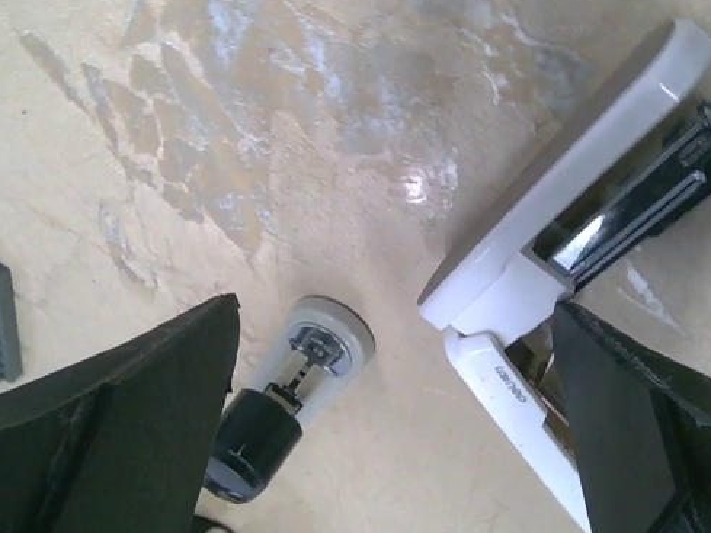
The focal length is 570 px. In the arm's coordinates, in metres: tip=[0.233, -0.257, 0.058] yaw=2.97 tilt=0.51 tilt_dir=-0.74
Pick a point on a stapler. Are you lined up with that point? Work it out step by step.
Stapler: at (486, 298)
Spot straight below the gripper: (453, 229)
Offset right in the image: about 0.020 m
Offset up in the image: about -0.002 m
Image right, in the arm's axes = (cos(yaw), sin(yaw)) = (cos(2.97), sin(2.97)) = (-0.985, 0.171)
Image up, in the arm's axes = (-sin(yaw), cos(yaw)) = (-0.171, -0.985)
Move = offset right * image right + offset up * image up = 0.020 * (-0.985, 0.171) + (-0.002) * (-0.171, -0.985) = (-0.019, 0.005) m
Target = tip + move = (0.233, -0.257) + (-0.019, 0.005) = (0.214, -0.252) m
Distance to move = sqrt((-0.019)^2 + 0.005^2) = 0.01965 m
Lined up (within 0.02 m)? 0.01965 < 0.02, so yes
